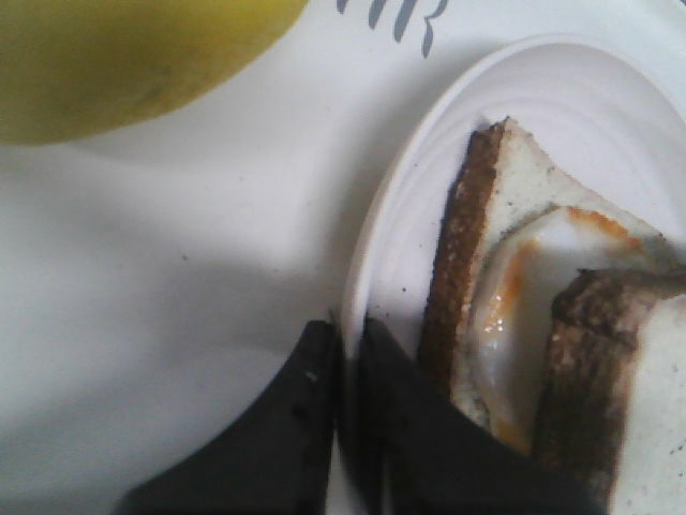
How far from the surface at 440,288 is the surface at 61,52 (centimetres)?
Best guess: 11 centimetres.
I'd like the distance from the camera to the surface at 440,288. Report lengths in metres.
Roughly 0.15 metres.
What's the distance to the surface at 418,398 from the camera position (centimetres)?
8 centimetres or so.
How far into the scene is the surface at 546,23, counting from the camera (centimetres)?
Looks like 21 centimetres.
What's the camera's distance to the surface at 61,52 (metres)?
The depth is 0.07 metres.
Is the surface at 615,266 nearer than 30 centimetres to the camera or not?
Yes.
